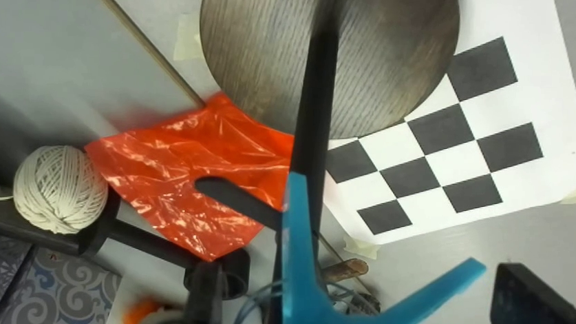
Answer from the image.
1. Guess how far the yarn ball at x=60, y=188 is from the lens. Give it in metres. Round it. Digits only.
0.42
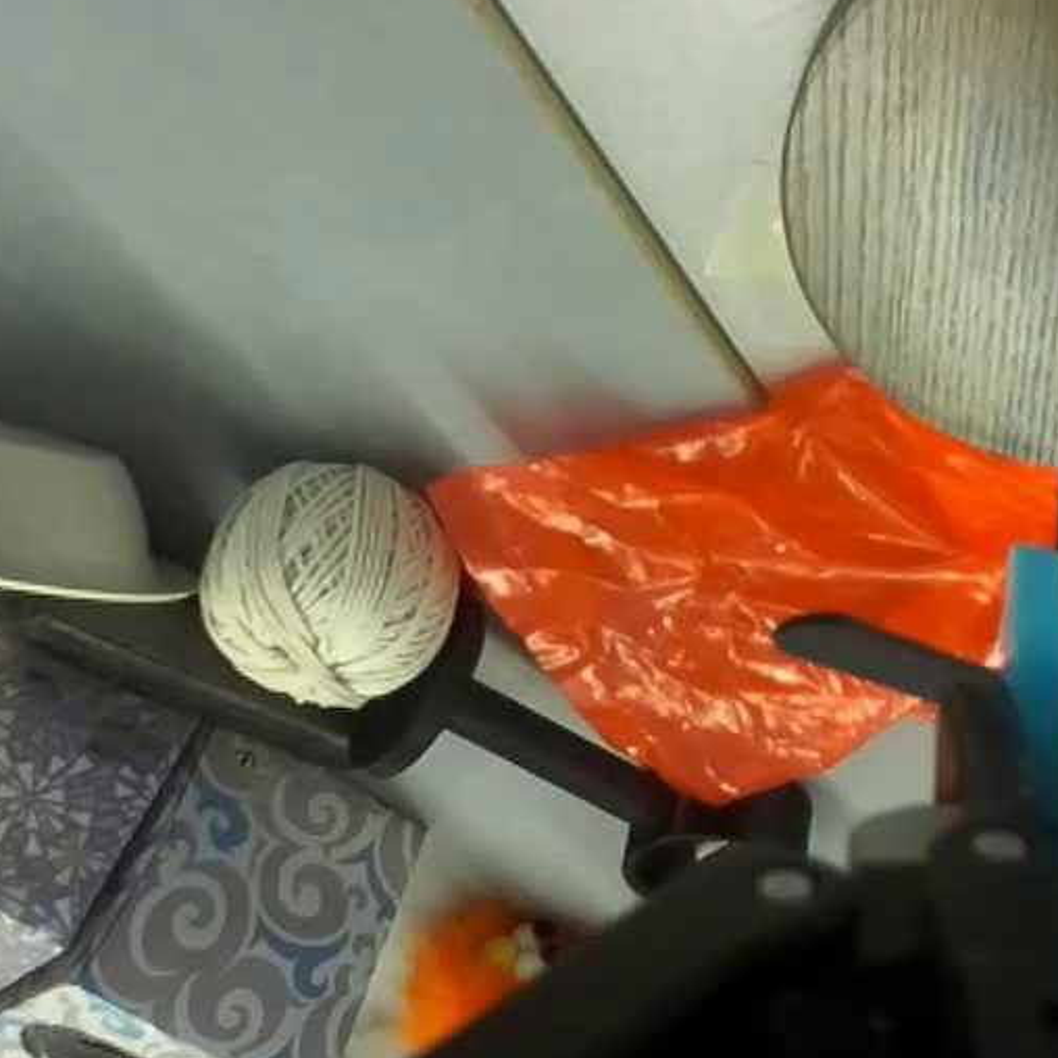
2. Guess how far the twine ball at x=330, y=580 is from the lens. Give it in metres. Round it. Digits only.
0.47
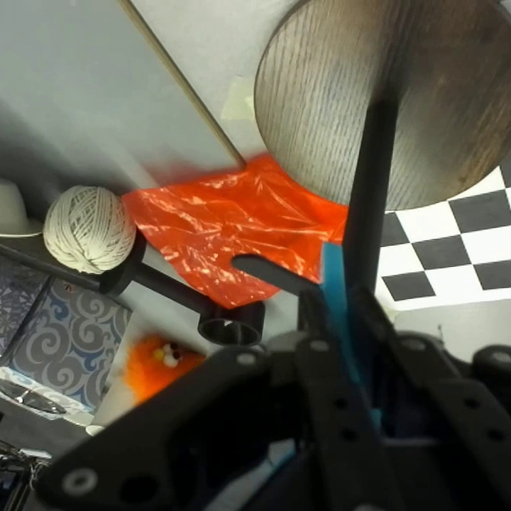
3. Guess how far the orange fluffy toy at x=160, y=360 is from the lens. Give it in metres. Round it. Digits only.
0.67
